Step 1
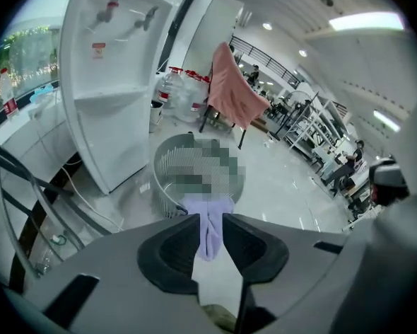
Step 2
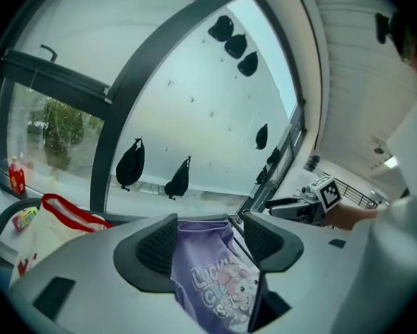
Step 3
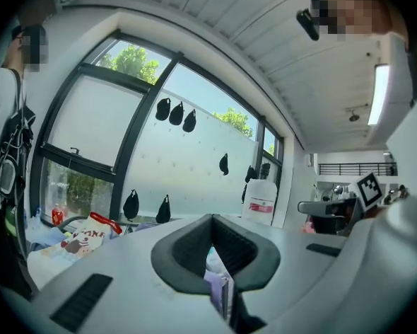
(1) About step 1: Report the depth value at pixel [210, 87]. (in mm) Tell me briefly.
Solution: Pixel [210, 87] sits 982 mm from the camera.
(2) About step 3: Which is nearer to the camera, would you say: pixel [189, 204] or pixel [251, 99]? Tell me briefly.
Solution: Of pixel [189, 204] and pixel [251, 99], the lower depth value goes to pixel [189, 204].
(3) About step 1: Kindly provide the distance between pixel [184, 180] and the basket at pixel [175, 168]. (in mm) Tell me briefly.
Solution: The direct distance between pixel [184, 180] and the basket at pixel [175, 168] works out to 96 mm.
